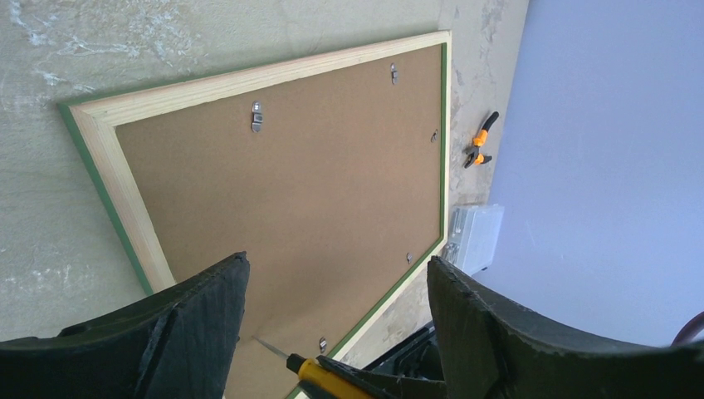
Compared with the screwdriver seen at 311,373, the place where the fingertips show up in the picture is higher.
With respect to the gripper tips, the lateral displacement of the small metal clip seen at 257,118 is 6.7 cm left.
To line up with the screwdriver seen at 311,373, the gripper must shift left.
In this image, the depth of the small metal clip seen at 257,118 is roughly 27.0 cm.
